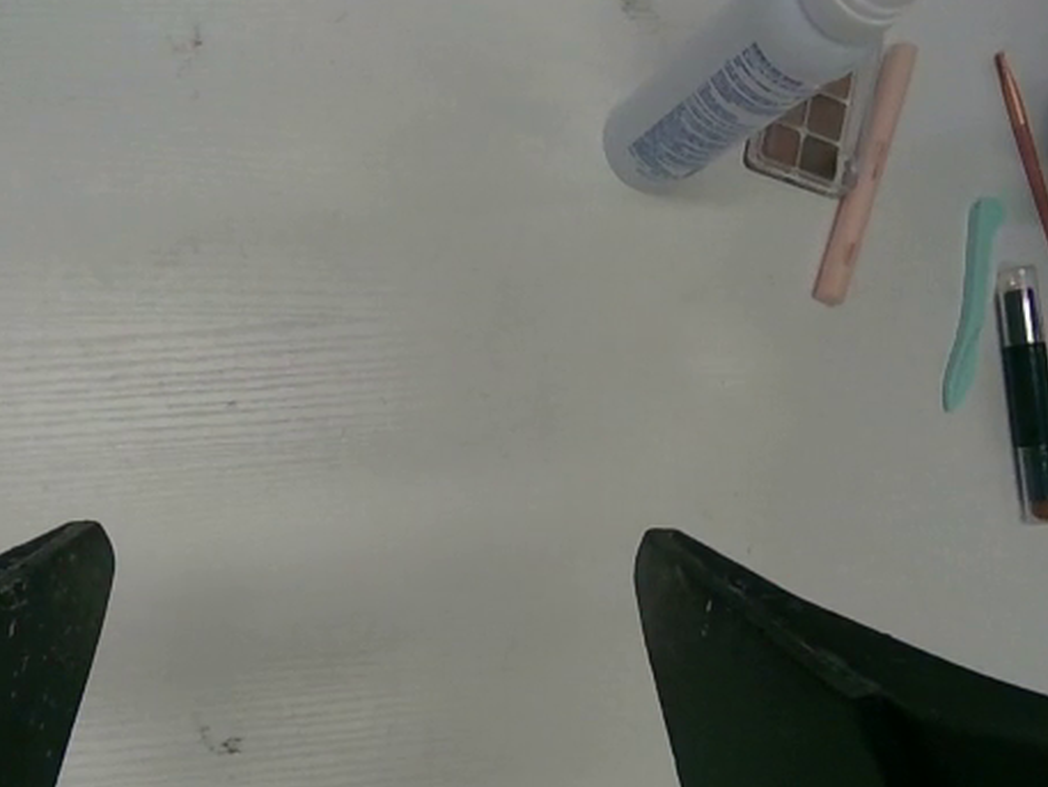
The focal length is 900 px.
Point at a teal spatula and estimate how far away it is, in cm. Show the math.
Pixel: (973, 301)
Endpoints: (957, 406), (989, 198)
Size in the image = sqrt((989 - 957)**2 + (406 - 198)**2) = 210 px
Physical size ~ 10.2 cm
Depth = focal length * physical size / size in the image = 900 * 10.2 / 210 = 43.7 cm
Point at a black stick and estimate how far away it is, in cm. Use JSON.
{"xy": [1030, 393], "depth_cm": 41.4}
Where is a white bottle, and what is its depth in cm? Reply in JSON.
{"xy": [760, 51], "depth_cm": 28.2}
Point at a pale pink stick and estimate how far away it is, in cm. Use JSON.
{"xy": [863, 175], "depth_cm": 40.3}
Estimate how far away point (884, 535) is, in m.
0.405
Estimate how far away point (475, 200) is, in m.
0.374
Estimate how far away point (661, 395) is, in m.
0.386
